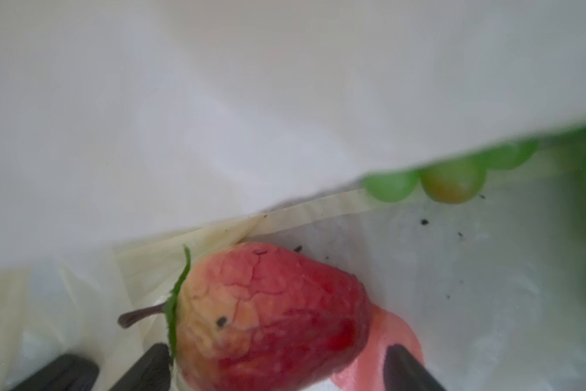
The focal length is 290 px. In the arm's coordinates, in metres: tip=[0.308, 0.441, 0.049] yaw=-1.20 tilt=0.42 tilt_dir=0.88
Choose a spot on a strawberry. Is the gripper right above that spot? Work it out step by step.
Strawberry: pixel (270, 321)
Spot straight below the gripper: (282, 360)
Gap right in the image ≈ -0.002 m
Gap up in the image ≈ 0.017 m
Image right, in the arm's axes = (cos(yaw), sin(yaw)) = (cos(-1.20), sin(-1.20)) = (0.362, -0.932)
Image up, in the arm's axes = (-sin(yaw), cos(yaw)) = (0.932, 0.362)
Move = gap right × image right + gap up × image up = -0.002 × (0.362, -0.932) + 0.017 × (0.932, 0.362) = (0.015, 0.008) m
New position = tip + move = (0.308, 0.441) + (0.015, 0.008) = (0.323, 0.449) m
Distance to move = √(0.015² + 0.008²) = 0.017 m
Lined up (within 0.02 m)? 0.017 < 0.02, so yes
